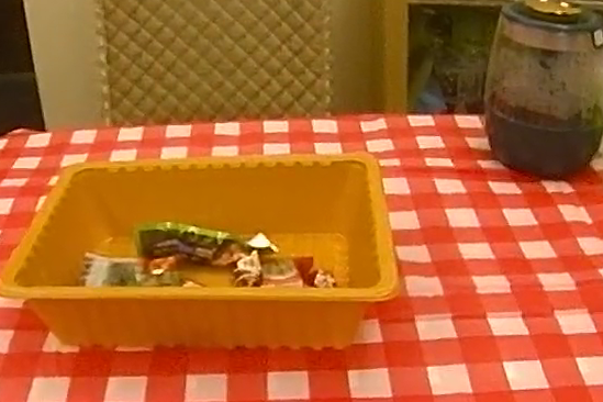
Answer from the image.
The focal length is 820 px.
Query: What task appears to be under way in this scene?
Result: Small wrapped items appear to be being placed into or taken out of a plastic tray.
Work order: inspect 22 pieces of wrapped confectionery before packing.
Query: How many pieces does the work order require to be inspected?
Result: 22 pieces
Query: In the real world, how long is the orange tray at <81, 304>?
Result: Approx. 28.5 cm.
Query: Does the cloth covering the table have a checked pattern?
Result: Yes, it does.
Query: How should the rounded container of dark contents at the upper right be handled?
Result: It should be gripped securely around its body and kept upright.
